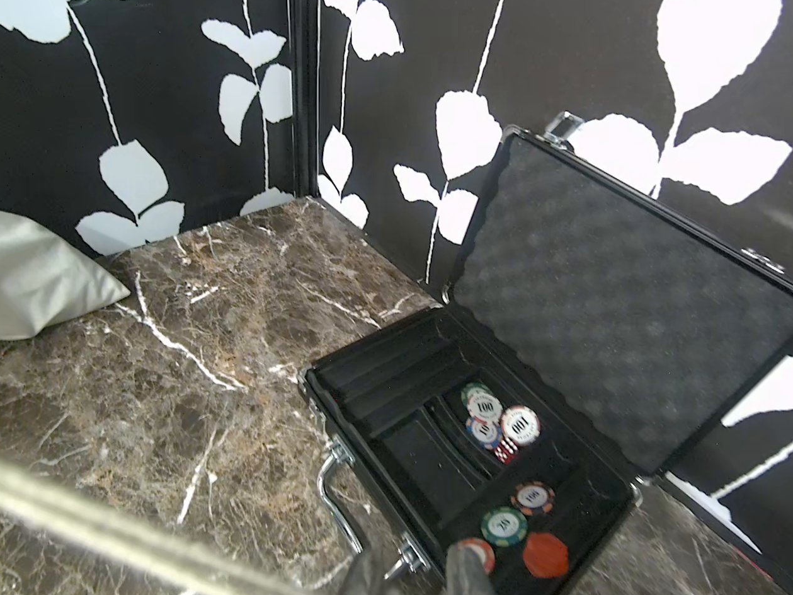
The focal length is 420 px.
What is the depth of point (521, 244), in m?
0.46
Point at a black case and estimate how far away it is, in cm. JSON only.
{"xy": [616, 323], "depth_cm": 39.8}
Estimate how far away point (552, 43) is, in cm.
40.4
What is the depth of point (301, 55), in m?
0.63
